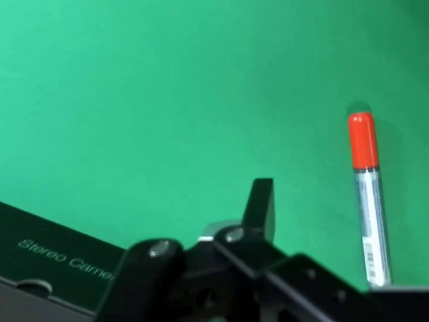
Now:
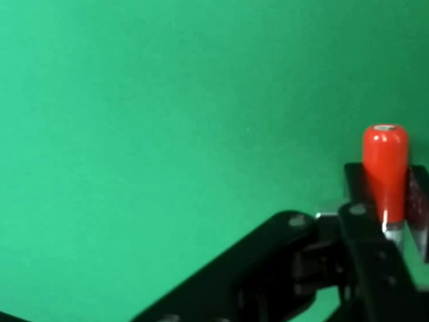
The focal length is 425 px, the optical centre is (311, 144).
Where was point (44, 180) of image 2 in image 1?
[133, 146]
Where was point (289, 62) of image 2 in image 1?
[289, 77]
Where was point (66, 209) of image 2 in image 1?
[146, 165]
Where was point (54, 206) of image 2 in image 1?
[138, 163]
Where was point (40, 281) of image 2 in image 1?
[123, 214]
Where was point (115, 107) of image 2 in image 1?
[183, 101]
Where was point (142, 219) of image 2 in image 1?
[194, 172]
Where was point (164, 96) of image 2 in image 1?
[213, 95]
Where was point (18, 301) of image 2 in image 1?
[107, 228]
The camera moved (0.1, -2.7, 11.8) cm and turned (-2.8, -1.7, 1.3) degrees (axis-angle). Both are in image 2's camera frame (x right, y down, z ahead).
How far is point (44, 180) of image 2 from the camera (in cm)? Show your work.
In image 1: (133, 146)
Lens distortion: small
Without the rotation = (133, 146) rotated by (2.8, 1.7, -1.3) degrees = (147, 129)
Parallax in x = 147 − 44 = 103 px
Pixels from centre = 147 − 311 = -164 px
Depth = (focal length × move right − pixels from centre × move ahead) ÷ parallax = (425 × 0.1 − (-164) × 11.8) ÷ 103 = (42.5 − (-1935.2)) ÷ 103 = 1977.7 ÷ 103 = 19.2 cm
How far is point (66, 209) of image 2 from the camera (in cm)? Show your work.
In image 1: (146, 165)
Lens distortion: small
Without the rotation = (146, 165) rotated by (2.8, 1.7, -1.3) degrees = (161, 148)
Parallax in x = 161 − 66 = 95 px
Pixels from centre = 161 − 311 = -150 px
Depth = (focal length × move right − pixels from centre × move ahead) ÷ parallax = (425 × 0.1 − (-150) × 11.8) ÷ 95 = (42.5 − (-1770)) ÷ 95 = 1812.5 ÷ 95 = 19.1 cm
